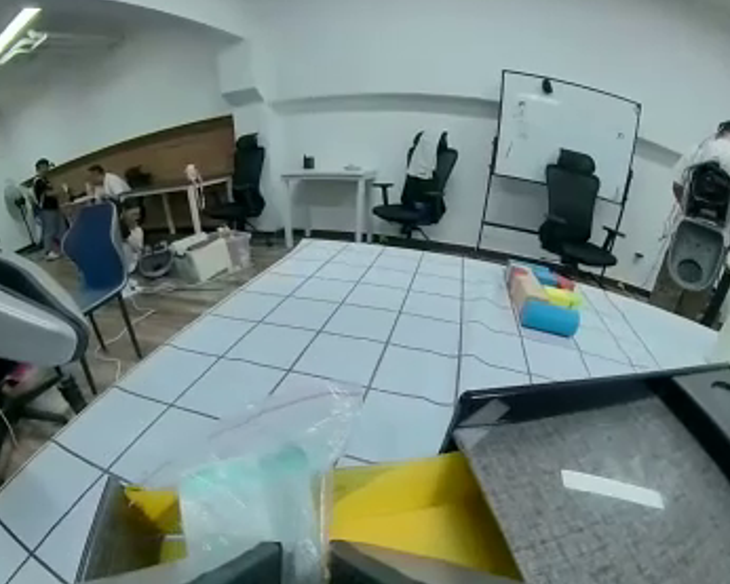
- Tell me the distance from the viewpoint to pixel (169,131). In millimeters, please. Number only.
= 3419
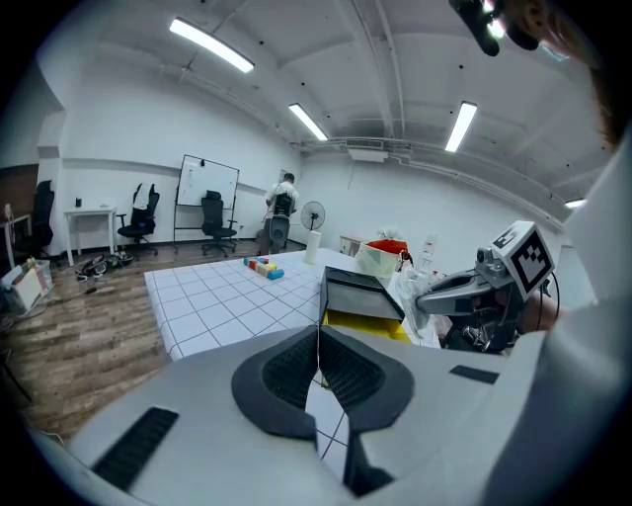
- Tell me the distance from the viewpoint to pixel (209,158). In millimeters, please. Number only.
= 2291
